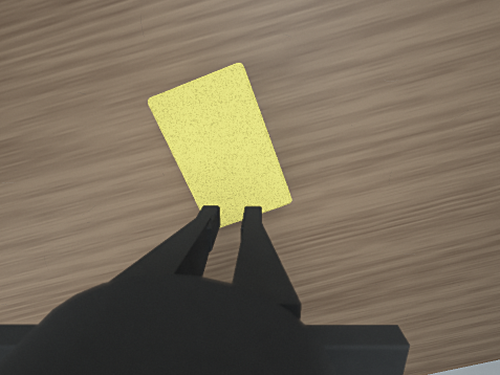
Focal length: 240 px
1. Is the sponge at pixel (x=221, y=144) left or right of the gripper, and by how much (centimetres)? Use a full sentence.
For the fingers to line up with the sponge at pixel (x=221, y=144), the hand should shift 1.3 centimetres left.
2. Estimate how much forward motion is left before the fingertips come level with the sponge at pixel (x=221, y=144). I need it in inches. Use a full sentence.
Only counting the approach direction, the sponge at pixel (x=221, y=144) is forward of the fingertip plane by 2.2 inches.
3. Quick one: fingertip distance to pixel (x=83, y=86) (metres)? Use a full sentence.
Pixel (x=83, y=86) is located 0.173 metres from the end effector's fingertips.
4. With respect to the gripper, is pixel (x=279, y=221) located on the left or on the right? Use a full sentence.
With respect to the fingers, pixel (x=279, y=221) is located on the right.
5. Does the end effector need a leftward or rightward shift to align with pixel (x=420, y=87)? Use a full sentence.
To bring the tool in line with pixel (x=420, y=87), nudge it right.
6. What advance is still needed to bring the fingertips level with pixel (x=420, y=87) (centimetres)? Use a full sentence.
The forward distance from the fingertips along the gripper's axis to pixel (x=420, y=87) is 9.2 centimetres.
